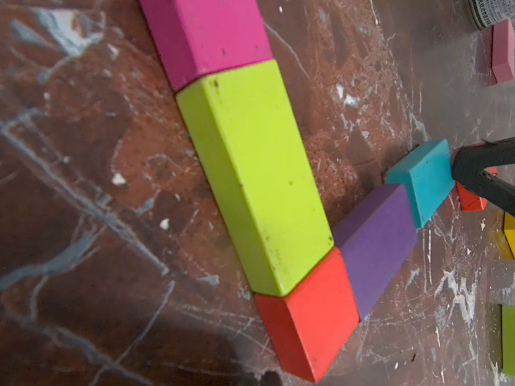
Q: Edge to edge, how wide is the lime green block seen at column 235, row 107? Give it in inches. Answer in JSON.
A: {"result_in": 1.2}
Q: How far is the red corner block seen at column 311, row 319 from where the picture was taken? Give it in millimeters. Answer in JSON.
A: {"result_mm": 99}
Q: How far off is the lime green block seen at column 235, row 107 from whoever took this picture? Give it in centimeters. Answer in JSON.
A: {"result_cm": 8.4}
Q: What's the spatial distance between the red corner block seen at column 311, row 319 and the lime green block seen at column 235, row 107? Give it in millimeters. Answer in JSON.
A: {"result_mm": 63}
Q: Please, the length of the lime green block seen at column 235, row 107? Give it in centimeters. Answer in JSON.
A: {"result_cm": 5.9}
